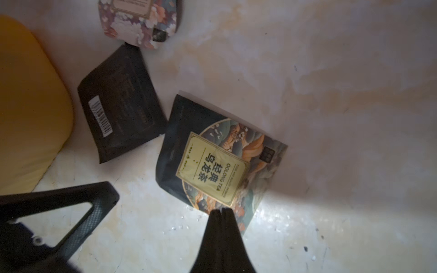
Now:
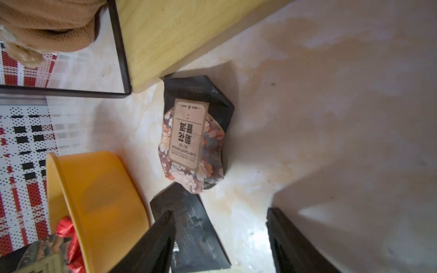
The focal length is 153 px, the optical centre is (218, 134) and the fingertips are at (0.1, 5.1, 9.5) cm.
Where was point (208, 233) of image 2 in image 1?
[146, 92]
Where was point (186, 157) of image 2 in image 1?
[135, 3]
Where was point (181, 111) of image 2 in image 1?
out of view
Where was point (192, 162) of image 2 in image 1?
[143, 7]
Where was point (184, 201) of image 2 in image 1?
[127, 67]
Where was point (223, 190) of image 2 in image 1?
[172, 49]
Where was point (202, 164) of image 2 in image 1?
[154, 9]
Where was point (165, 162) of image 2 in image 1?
[106, 15]
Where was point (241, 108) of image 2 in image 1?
out of view
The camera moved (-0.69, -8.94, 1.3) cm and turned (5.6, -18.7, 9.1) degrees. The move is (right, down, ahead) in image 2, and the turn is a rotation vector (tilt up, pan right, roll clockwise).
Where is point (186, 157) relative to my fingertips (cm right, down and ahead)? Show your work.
Same point in image 1: (135, 3)
Lens distortion: small
Without the rotation = (135, 3) rotated by (-5.6, 18.7, -9.1) degrees = (180, 49)
Shift in y = 49 - 157 = -108 px
Pixels from centre = 49 - 134 = -85 px
Depth = (focal length · move down - pixels from centre · move ahead) / shift = (153 · (-8.94) - (-85) · 1.3) / (-108) = (-1367.82 - (-110.5)) / (-108) = -1257.32 / (-108) = 11.6 cm
Right of the camera ≈ -2.5 cm
Down from the camera ≈ 1.6 cm
Offset = (right, down, depth) - fingertips = (-2.5, 1.6, 11.6) - (0.1, 5.1, 9.5) = (-2.6, -3.5, 2.1) cm
Between the fingers? no
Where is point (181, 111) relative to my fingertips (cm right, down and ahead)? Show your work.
Same point in image 1: out of view, so can't triangulate
Depth ≈ 12.9 cm
Right of the camera ≈ -3.2 cm
Down from the camera ≈ -1.8 cm
Offset = (right, down, depth) - fingertips = (-3.2, -1.8, 12.9) - (0.1, 5.1, 9.5) = (-3.3, -6.9, 3.4) cm
Between the fingers? no
